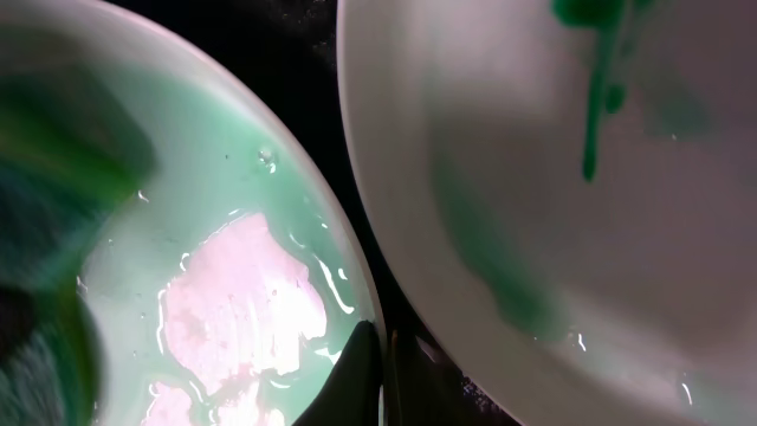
Q: Please report the left/right offset of the black tray at [319, 118] from the gripper. Measure in millimetres.
A: 14 left
Q: Quick one: in the hand's frame, is the black tray at [319, 118] up or down from the tool line, and how far? Measure in millimetres.
A: 52 up
Q: Along the direction of approach, how far does the black tray at [319, 118] lie ahead of the tips? Measure in millimetres. Number only.
A: 28
